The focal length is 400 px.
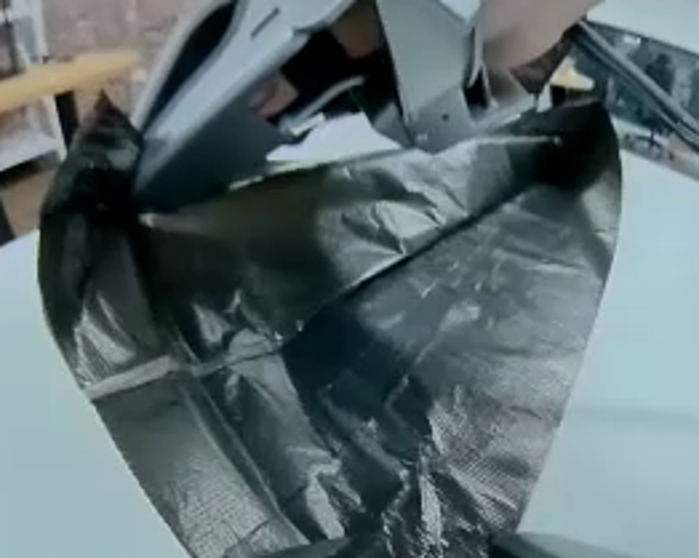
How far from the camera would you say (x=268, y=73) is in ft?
0.409

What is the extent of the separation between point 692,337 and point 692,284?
75mm

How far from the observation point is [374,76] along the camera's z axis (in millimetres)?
138

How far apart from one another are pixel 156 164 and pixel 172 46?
61 millimetres

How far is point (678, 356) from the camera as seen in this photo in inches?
6.93

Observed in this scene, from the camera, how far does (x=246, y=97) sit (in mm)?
130

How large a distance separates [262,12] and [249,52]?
0.051 ft

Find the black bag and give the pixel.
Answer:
[356, 324]

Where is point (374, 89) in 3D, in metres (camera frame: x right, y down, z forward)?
(0.008, -0.069, 0.143)

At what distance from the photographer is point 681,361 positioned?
172mm

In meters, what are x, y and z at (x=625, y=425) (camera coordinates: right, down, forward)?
(0.120, 0.063, 0.142)

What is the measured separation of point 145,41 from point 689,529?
163.11 inches

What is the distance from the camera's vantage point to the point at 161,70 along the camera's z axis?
0.165 meters

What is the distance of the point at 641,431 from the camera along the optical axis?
139 mm

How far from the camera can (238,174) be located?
6.16 inches
